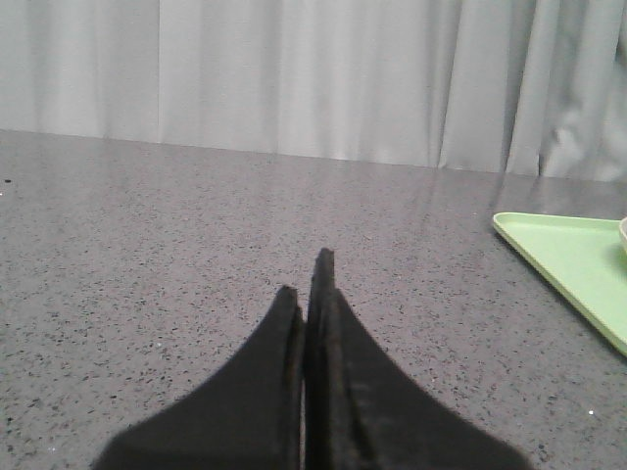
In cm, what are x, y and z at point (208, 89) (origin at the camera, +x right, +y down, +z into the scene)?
(-16.2, -18.9, 73.5)

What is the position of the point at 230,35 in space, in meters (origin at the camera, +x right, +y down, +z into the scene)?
(-0.123, -0.261, 0.711)

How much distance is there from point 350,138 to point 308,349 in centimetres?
68.0

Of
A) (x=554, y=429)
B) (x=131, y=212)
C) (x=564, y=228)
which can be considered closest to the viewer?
(x=554, y=429)

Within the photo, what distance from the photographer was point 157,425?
0.203ft

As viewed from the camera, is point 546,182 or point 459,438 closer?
point 459,438

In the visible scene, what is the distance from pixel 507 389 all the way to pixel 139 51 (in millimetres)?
668

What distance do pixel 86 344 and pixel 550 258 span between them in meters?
0.382

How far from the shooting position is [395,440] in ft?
0.199

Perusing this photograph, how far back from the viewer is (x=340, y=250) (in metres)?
0.421

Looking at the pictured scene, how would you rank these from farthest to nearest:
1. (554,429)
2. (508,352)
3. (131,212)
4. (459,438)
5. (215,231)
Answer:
1. (131,212)
2. (215,231)
3. (508,352)
4. (554,429)
5. (459,438)

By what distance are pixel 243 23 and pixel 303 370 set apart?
0.683 meters

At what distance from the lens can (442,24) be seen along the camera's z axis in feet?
2.360

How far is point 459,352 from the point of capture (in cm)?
29.0

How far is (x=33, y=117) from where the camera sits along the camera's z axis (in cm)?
75.1

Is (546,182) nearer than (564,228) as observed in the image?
No

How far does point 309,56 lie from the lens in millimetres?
727

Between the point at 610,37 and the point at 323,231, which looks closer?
the point at 323,231

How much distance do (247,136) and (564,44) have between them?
19.96 inches

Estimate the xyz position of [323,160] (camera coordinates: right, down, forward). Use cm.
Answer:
(1.5, -8.3, 75.1)

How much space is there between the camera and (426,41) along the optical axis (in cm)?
72.6

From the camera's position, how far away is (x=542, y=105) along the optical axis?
0.753 metres

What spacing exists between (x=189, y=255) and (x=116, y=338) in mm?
118
